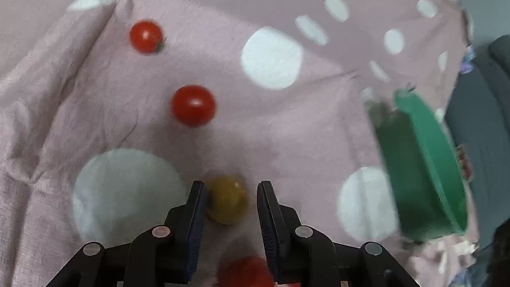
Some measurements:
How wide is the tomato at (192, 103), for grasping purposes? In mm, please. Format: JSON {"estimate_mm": 30}
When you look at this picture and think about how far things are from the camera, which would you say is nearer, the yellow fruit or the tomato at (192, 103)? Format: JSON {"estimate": "yellow fruit"}
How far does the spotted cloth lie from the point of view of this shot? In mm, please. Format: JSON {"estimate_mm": 108}
